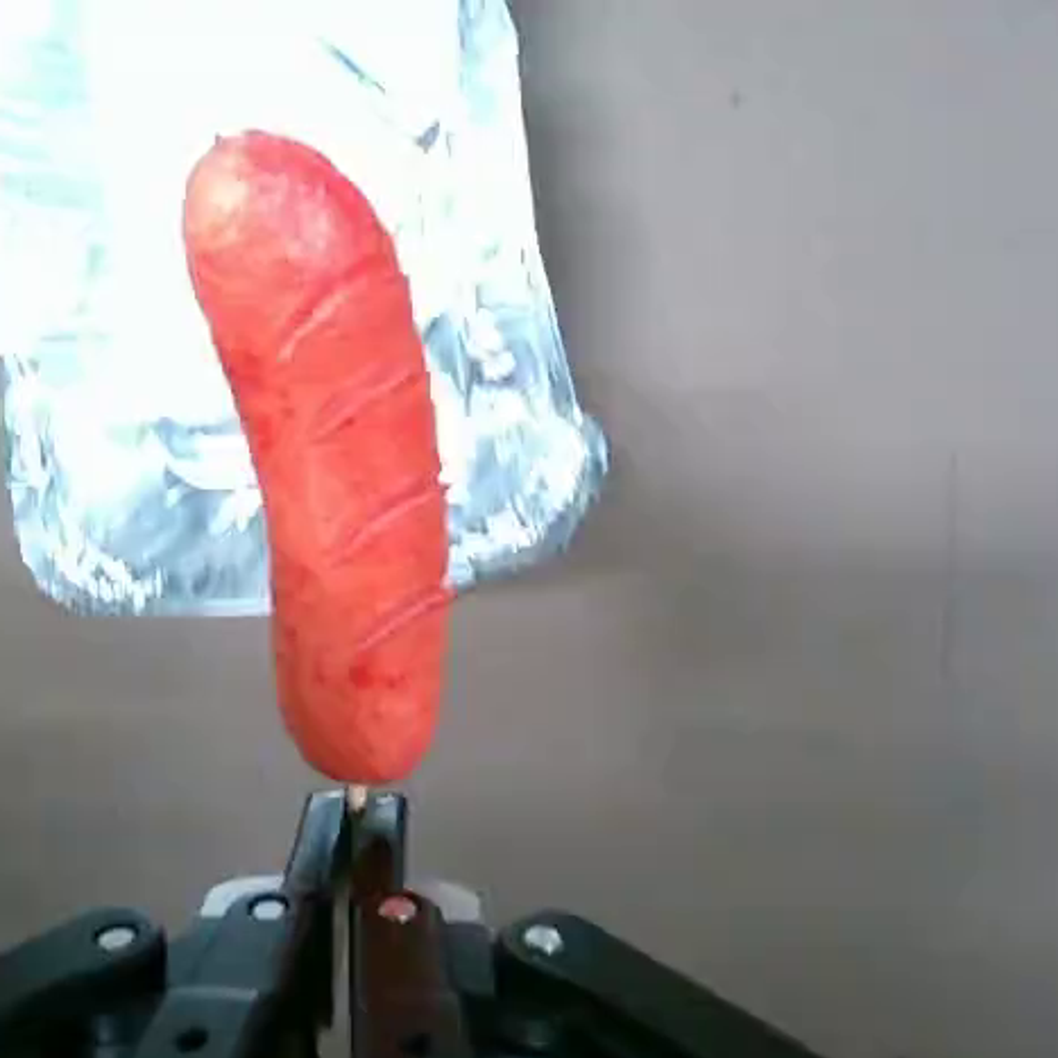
object width the sausage: 2.4 centimeters
the sausage long side: 8.9 centimeters
distance camera to the sausage: 11.2 centimeters
